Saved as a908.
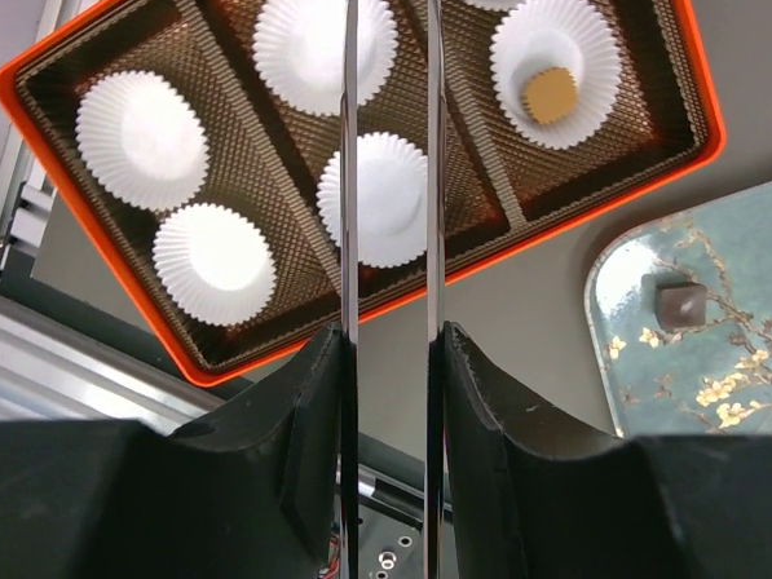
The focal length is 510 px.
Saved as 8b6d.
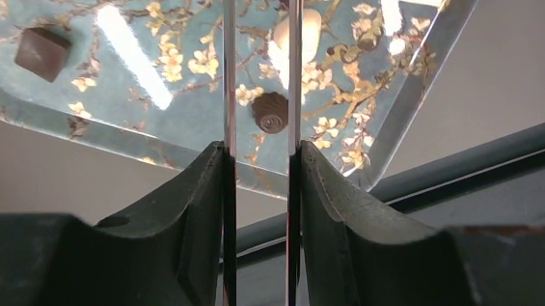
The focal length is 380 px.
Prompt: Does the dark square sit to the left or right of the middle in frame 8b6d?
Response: left

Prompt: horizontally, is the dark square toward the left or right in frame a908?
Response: right

